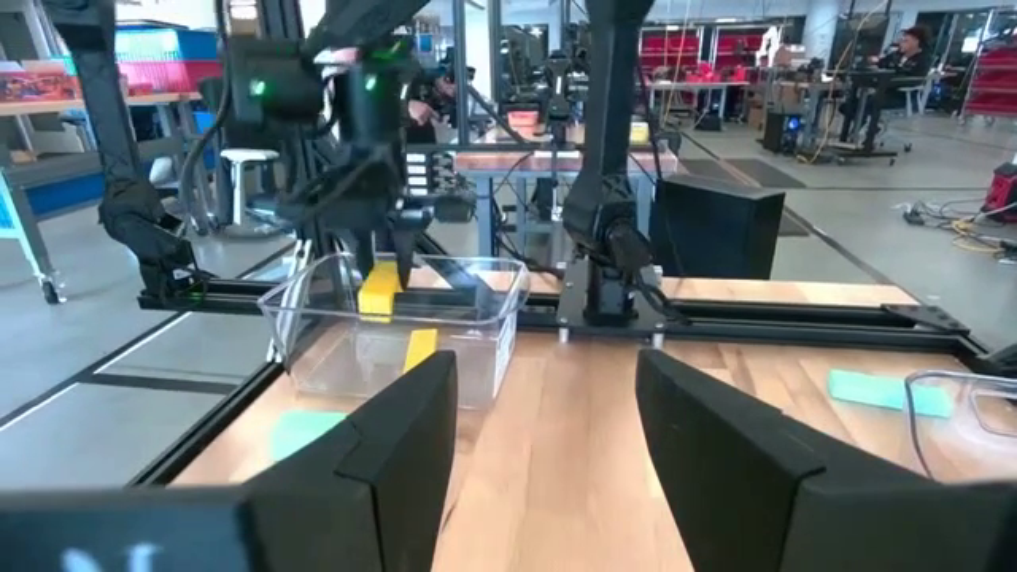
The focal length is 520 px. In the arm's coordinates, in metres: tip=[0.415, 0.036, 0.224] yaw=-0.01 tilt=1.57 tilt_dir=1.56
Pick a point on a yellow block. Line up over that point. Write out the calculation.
Yellow block: at (377, 293)
Where the gripper would land: below the image
Error right in the image ~ -0.140 m
Error up in the image ~ 0.379 m
Image right, in the arm's axes = (cos(yaw), sin(yaw)) = (cos(-0.01), sin(-0.01)) = (1.000, -0.010)
Image up, in the arm's axes = (-sin(yaw), cos(yaw)) = (0.010, 1.000)
Move = error right * image right + error up * image up = -0.140 * (1.000, -0.010) + 0.379 * (0.010, 1.000) = (-0.136, 0.380) m
Target = tip + move = (0.415, 0.036) + (-0.136, 0.380) = (0.279, 0.416) m
Distance to move = sqrt((-0.136)**2 + 0.380**2) = 0.404 m
Lined up to begin with (within 0.02 m)? 0.404 >= 0.02, so no
